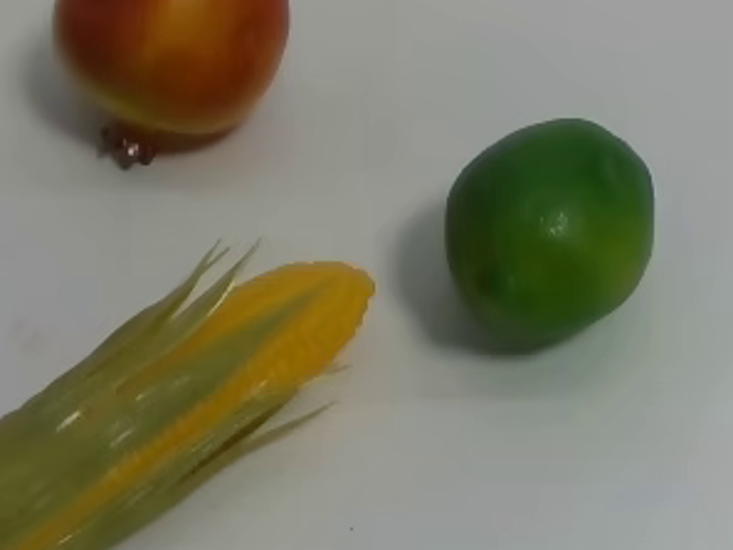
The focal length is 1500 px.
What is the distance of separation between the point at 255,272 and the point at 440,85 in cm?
11.8

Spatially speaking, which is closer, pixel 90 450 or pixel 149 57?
pixel 90 450

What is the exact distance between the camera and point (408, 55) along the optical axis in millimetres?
591

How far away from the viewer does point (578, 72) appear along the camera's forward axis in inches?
23.12

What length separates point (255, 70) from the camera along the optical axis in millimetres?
521

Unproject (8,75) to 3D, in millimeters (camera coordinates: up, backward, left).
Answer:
(74, -574, 131)

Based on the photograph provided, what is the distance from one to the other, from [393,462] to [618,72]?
0.679 ft

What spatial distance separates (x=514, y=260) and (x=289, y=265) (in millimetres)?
71

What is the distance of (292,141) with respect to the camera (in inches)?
21.89

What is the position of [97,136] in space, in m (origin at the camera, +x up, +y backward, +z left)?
(0.050, -0.555, 0.096)

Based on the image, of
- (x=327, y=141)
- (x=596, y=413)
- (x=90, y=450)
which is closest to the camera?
(x=90, y=450)

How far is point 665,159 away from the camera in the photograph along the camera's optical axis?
0.56m

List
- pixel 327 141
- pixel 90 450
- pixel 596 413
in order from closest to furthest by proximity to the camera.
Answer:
pixel 90 450
pixel 596 413
pixel 327 141

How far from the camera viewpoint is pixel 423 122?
56.5cm

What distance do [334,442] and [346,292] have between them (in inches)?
1.85

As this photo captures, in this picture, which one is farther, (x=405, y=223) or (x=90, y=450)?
(x=405, y=223)

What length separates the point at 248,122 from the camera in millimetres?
562

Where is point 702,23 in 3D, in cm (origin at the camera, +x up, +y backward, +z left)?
(10.3, -61.0, -13.7)

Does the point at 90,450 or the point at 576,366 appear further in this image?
the point at 576,366

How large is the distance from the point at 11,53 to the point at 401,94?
0.15 m

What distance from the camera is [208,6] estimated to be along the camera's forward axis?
503 mm

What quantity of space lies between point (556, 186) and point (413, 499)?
4.13 inches

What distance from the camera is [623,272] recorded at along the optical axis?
0.46 metres
